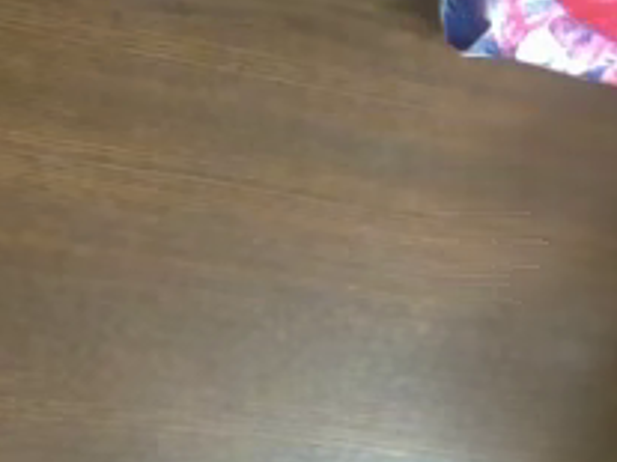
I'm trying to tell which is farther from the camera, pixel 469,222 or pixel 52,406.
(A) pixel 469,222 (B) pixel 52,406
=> A
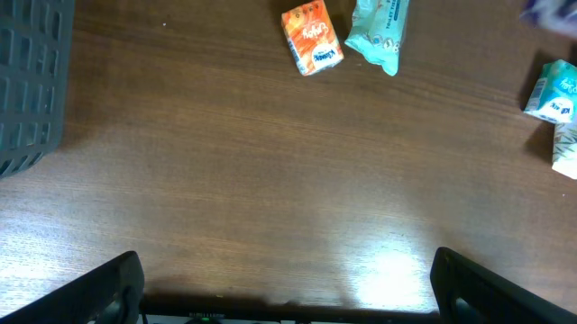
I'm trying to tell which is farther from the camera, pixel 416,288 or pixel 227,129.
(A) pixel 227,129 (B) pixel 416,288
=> B
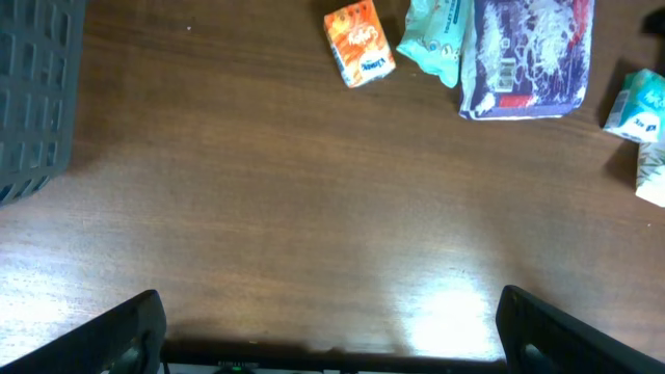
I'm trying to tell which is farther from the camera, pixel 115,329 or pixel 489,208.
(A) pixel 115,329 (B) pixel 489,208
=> B
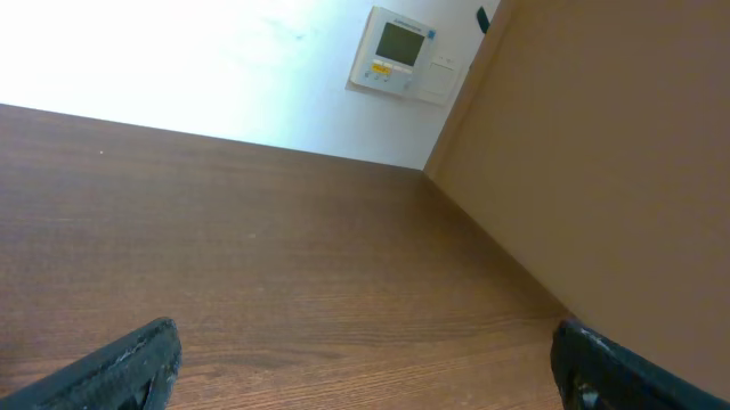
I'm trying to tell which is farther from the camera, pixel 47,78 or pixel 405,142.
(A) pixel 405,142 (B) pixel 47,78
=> A
